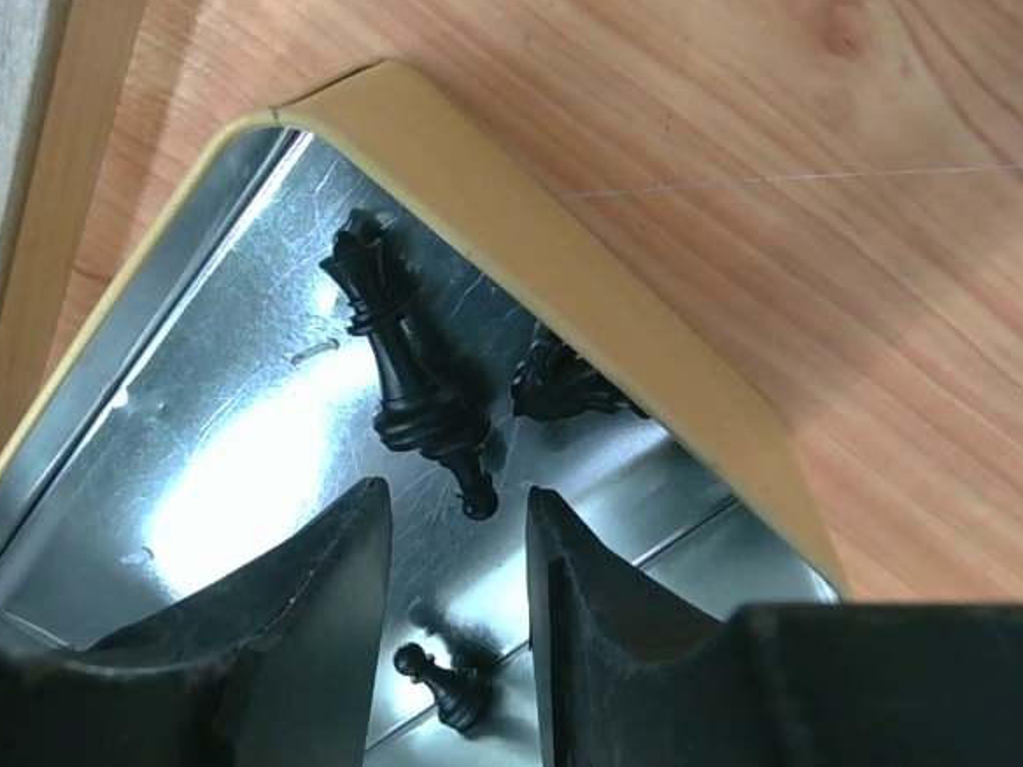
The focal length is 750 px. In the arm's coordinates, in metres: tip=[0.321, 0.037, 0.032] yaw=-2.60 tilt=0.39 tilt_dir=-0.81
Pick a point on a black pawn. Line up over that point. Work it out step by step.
Black pawn: pixel (458, 685)
Going straight down, the gripper lands at: (459, 478)
Error right in the image: about -0.002 m
Error up in the image: about -0.063 m
Image right, in the arm's axes = (cos(yaw), sin(yaw)) = (cos(-2.60), sin(-2.60)) = (-0.857, -0.516)
Image up, in the arm's axes = (-sin(yaw), cos(yaw)) = (0.516, -0.857)
Move = error right * image right + error up * image up = -0.002 * (-0.857, -0.516) + (-0.063) * (0.516, -0.857) = (-0.031, 0.055) m
Goal = tip + move = (0.321, 0.037) + (-0.031, 0.055) = (0.290, 0.092) m
Length of the move = sqrt((-0.031)^2 + 0.055^2) = 0.063 m
Lined up before moving (within 0.02 m)? 0.063 >= 0.02, so no
